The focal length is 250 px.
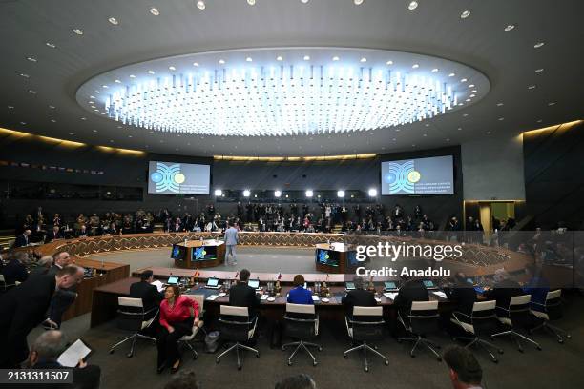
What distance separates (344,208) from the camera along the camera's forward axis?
16.9 metres

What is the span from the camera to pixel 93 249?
1104 cm

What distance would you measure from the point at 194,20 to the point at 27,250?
878 centimetres

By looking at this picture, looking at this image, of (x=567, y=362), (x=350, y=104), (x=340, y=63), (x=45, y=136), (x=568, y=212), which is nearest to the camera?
(x=567, y=362)

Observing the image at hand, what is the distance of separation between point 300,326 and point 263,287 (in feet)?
4.74

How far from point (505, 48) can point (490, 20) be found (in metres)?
1.27

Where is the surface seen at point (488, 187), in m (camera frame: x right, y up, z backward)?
(9.88, 0.36, -12.75)

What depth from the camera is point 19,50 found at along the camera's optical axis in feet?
17.6

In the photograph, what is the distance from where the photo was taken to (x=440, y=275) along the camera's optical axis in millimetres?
5816

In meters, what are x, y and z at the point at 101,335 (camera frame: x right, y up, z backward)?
(-3.32, -2.45, -4.41)

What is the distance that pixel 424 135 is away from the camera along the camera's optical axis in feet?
38.6

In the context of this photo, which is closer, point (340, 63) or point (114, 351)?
point (114, 351)

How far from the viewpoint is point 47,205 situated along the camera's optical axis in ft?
44.3

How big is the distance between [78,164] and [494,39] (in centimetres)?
1902

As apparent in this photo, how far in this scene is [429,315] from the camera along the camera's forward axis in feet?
12.9

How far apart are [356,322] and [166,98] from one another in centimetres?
756

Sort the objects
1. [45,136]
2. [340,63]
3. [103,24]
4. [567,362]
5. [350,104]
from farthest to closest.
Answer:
[45,136]
[350,104]
[340,63]
[103,24]
[567,362]

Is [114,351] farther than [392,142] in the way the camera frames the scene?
No

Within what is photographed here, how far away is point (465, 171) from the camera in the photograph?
13.4 metres

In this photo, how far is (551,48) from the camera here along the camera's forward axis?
5.16 meters

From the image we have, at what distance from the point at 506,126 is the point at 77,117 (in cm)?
1705

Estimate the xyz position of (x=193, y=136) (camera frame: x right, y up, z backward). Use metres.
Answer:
(-4.79, 2.80, -12.28)

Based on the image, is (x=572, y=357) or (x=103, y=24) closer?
(x=572, y=357)
